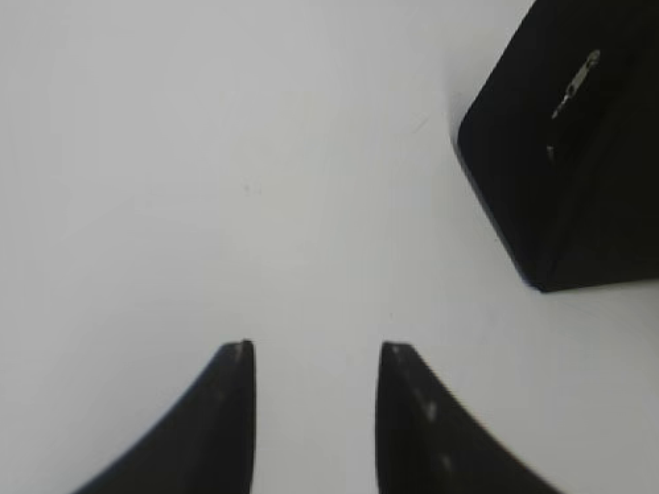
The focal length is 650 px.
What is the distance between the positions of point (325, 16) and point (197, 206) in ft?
0.89

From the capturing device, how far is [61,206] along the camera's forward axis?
0.40 m

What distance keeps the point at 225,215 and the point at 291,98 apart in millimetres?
137

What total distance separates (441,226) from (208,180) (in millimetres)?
161

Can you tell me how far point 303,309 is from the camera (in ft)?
1.24

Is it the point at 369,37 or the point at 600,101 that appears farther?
the point at 369,37

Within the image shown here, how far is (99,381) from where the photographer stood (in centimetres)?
33.0

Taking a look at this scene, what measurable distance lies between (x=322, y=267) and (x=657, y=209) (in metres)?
0.20

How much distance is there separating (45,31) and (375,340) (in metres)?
0.37

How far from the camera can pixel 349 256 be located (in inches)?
16.12

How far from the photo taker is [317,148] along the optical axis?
0.47m

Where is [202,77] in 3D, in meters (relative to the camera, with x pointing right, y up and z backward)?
(-0.100, 0.134, -0.504)

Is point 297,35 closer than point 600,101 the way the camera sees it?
No

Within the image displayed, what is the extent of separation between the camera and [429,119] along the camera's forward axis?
51.5 centimetres

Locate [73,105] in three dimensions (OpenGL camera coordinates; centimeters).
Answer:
(-18.4, 10.2, -45.9)

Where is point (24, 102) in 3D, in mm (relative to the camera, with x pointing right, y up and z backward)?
(-217, 103, -453)

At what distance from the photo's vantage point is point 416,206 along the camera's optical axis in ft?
1.47

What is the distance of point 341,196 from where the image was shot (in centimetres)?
44.3

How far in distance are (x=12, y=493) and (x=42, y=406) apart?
4.1cm

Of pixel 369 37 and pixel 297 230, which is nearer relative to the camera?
pixel 297 230

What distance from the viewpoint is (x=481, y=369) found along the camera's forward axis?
1.221 ft
